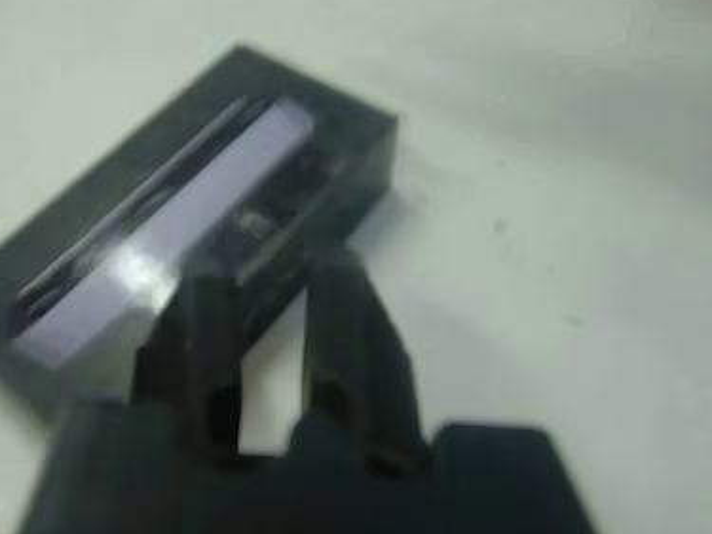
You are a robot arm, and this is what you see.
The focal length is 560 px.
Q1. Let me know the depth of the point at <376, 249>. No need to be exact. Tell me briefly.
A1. 15 centimetres.

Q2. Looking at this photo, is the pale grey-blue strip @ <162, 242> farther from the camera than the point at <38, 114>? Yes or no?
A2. no

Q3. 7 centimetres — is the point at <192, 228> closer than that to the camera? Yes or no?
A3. no

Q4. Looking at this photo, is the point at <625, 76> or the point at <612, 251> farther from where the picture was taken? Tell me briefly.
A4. I think the point at <625, 76>.

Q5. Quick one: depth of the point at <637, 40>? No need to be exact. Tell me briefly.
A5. It's about 19 centimetres away.

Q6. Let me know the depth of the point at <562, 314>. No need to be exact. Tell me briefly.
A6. It's 14 centimetres away.

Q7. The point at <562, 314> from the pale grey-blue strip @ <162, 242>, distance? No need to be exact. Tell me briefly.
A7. Just about 10 centimetres.

